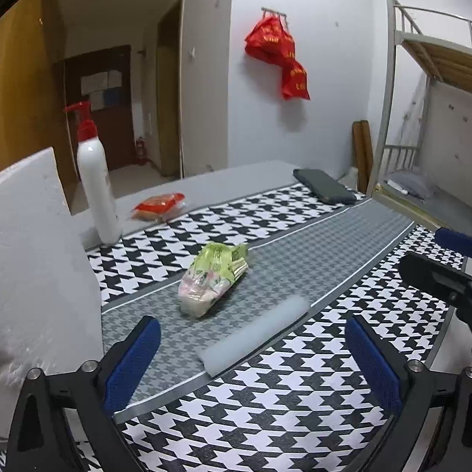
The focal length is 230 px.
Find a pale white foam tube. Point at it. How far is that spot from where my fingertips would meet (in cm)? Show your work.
Where the fingertips would meet: at (251, 311), depth ≈ 13.1 cm
Pale white foam tube: at (247, 339), depth ≈ 17.5 cm
Ahead = object depth − fingertip depth = 17.5 − 13.1 = 4.4 cm
Right of the fingertips ≈ -0.4 cm
Down from the fingertips ≈ 3.6 cm
Total distance = √(ahead² + right² + down²) = √(4.4² + (-0.4)² + 3.6²) = 5.7 cm
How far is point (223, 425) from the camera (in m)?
0.125
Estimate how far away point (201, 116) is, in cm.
140.5
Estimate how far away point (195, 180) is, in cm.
46.3
